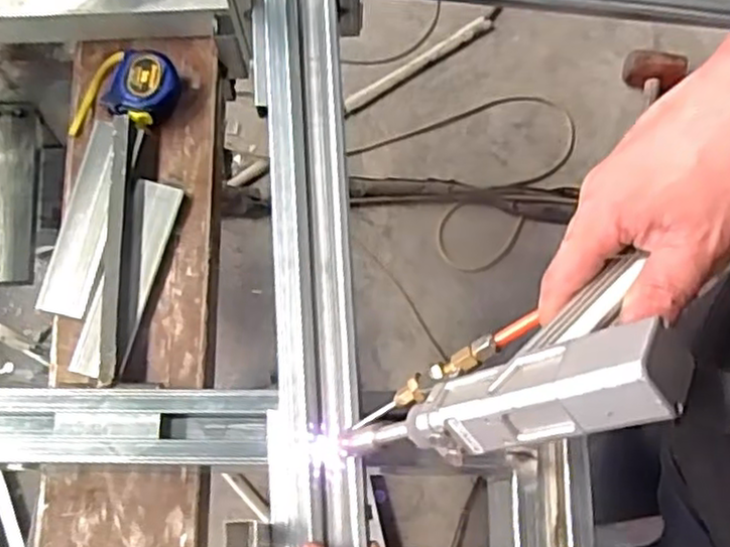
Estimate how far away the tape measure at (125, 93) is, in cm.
71.0
